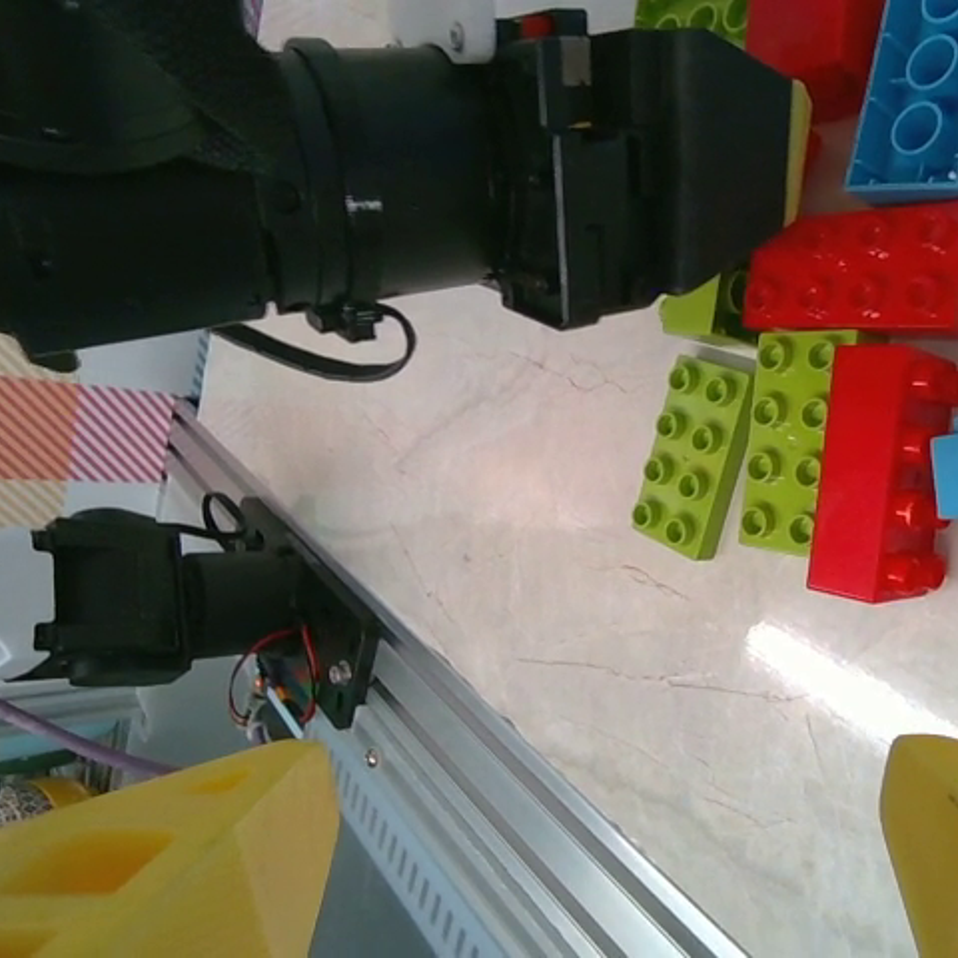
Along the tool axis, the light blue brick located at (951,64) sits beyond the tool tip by 6.1 inches.
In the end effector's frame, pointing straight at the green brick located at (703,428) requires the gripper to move down.
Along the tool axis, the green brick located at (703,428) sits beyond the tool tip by 6.6 inches.
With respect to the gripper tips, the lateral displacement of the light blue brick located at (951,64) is 3.5 inches right.
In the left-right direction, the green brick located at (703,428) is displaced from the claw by 1.3 inches right.
